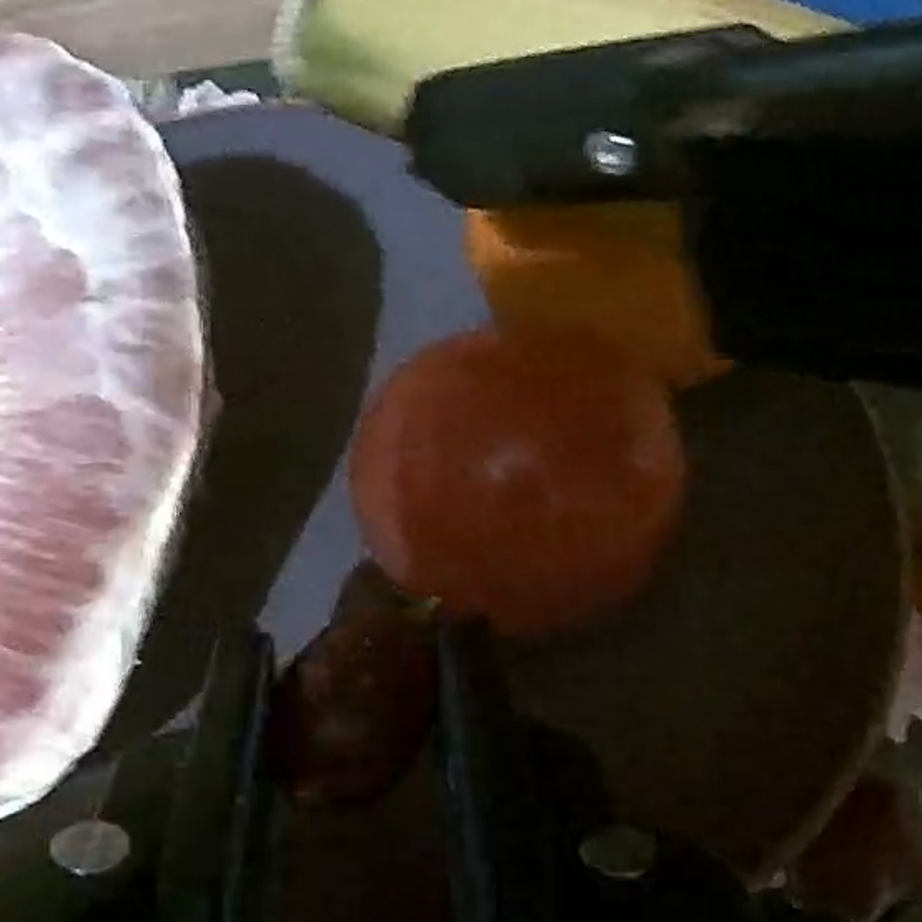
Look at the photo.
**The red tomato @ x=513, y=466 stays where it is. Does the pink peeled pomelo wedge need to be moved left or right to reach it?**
Right

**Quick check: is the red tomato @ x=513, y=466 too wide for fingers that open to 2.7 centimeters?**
Yes

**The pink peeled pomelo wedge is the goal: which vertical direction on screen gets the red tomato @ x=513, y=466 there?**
Up

